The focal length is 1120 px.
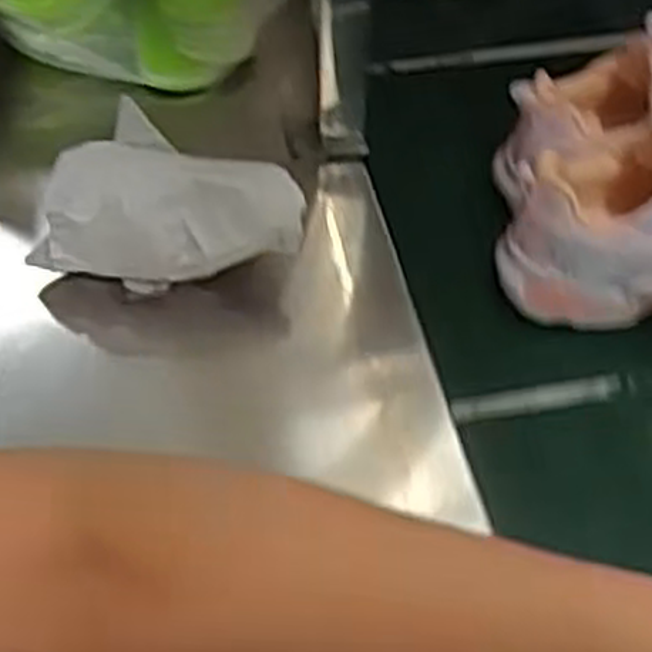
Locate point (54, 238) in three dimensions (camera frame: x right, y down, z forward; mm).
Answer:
(-150, -48, 612)

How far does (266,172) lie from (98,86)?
234mm

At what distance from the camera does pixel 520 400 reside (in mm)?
635

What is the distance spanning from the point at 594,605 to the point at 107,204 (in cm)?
34.3

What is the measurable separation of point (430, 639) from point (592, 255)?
30.3 centimetres

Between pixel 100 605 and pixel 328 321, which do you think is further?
pixel 328 321

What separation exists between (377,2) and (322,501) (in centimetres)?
62.5

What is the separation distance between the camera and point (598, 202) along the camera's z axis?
678 mm

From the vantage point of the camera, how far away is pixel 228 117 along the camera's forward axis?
0.839m

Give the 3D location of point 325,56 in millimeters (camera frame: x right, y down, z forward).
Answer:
(0, -197, 806)

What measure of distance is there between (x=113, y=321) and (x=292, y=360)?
299mm

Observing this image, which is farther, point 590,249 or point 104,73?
point 104,73

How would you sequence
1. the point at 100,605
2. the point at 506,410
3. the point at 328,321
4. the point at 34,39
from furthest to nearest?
1. the point at 328,321
2. the point at 34,39
3. the point at 506,410
4. the point at 100,605

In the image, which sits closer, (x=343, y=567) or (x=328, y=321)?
(x=343, y=567)

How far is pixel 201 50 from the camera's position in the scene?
2.539 feet

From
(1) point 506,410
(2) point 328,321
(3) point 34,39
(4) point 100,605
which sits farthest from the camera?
(2) point 328,321

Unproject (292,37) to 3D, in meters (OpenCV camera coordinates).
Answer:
(-0.025, -0.212, 0.812)

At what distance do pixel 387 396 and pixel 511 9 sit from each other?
340mm

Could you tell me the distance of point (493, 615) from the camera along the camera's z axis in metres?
0.397

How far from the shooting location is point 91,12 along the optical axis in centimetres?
77.4

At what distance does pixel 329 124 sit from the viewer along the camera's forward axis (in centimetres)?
72.7

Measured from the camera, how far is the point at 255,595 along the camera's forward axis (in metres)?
0.383

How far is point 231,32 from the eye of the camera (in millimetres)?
753
